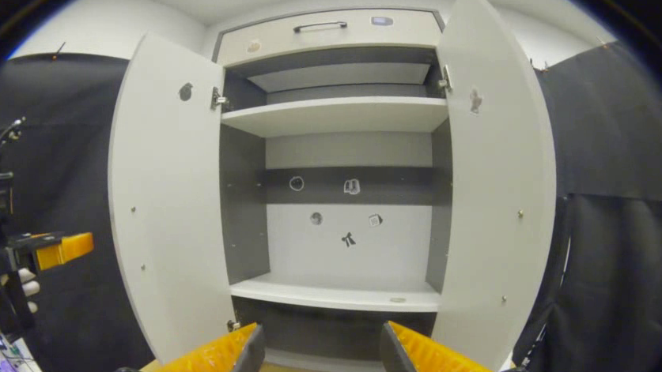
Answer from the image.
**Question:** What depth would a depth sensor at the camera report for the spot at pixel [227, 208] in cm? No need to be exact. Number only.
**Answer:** 55

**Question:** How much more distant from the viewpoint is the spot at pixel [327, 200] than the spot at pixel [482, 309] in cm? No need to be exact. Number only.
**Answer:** 55

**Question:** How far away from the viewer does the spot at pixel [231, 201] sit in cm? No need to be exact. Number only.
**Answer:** 57

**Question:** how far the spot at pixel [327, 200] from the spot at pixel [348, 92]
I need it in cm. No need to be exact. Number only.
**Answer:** 38

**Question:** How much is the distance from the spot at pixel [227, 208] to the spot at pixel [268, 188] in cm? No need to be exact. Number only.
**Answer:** 25

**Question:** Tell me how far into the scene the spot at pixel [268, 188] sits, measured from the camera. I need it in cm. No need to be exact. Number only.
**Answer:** 80

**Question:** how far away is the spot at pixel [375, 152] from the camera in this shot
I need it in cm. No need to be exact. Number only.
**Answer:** 74

